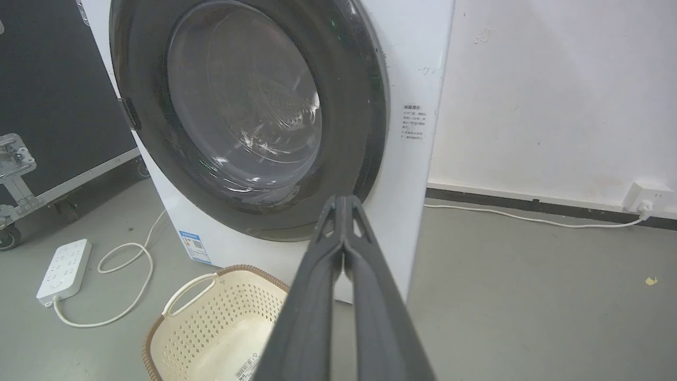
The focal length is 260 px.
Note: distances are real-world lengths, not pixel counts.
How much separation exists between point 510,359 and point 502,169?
1.902 ft

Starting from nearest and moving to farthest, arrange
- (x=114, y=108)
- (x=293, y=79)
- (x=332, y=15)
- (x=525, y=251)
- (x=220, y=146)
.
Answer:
(x=332, y=15), (x=293, y=79), (x=220, y=146), (x=525, y=251), (x=114, y=108)

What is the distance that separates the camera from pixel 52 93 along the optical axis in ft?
2.724

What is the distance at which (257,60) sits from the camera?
1.330 feet

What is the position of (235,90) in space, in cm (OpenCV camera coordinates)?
(-17.8, -17.3, 45.7)

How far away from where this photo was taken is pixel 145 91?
0.453 m

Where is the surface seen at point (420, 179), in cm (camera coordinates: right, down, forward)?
(12.6, -1.3, 38.7)

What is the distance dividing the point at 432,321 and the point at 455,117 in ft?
2.007

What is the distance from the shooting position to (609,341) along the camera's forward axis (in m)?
0.525

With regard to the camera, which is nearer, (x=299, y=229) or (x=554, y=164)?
(x=299, y=229)

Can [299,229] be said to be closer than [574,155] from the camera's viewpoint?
Yes

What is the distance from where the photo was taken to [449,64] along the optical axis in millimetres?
768

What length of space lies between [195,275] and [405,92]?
0.745 meters

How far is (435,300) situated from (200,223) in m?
0.618

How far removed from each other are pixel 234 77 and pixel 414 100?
307 mm

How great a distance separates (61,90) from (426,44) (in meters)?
1.214

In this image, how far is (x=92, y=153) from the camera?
3.258ft

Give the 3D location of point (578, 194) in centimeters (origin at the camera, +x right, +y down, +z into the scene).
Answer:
(80.7, 2.1, 82.9)

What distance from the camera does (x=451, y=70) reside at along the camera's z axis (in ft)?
2.537

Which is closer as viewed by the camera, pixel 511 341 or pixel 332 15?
pixel 332 15

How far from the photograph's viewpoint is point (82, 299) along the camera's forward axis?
688 mm

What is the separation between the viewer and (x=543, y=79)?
707 mm

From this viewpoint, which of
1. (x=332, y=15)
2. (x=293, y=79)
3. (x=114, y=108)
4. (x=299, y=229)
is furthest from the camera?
(x=114, y=108)
